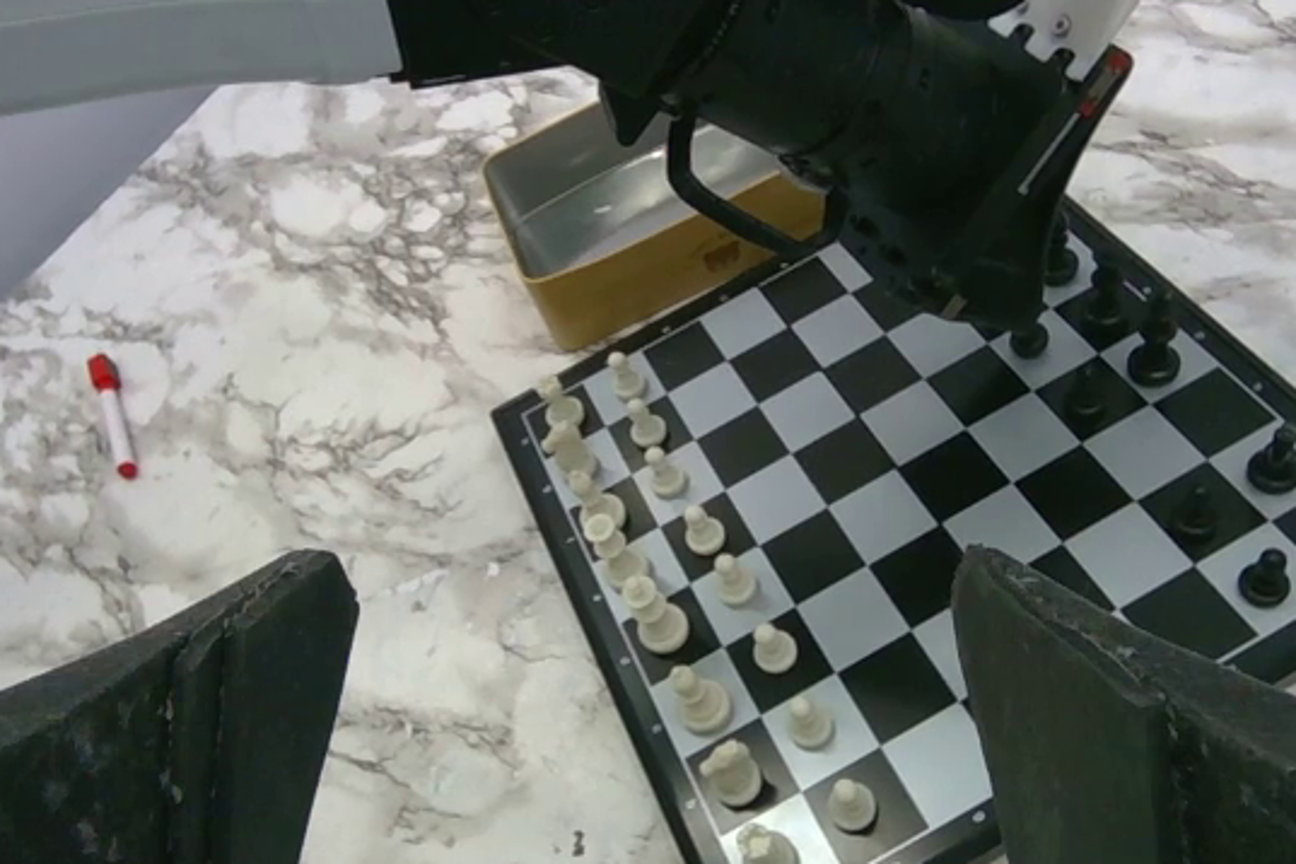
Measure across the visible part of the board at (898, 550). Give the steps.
Actual span ≈ 28.0 cm
Opposite edges: (618, 704), (1251, 357)
Span in the image = √((1251 - 618)² + (704 - 357)²) = 722 px
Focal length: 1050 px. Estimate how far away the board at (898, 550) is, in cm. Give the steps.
Distance = focal length · actual span / span in the image = 1050 · 28.0 / 722 = 40.7 cm
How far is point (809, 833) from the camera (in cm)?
35.2
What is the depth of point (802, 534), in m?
0.418
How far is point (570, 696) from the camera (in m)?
0.425
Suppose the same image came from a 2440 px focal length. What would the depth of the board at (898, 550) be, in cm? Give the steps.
Distance = focal length · actual span / span in the image = 2440 · 28.0 / 722 = 94.6 cm
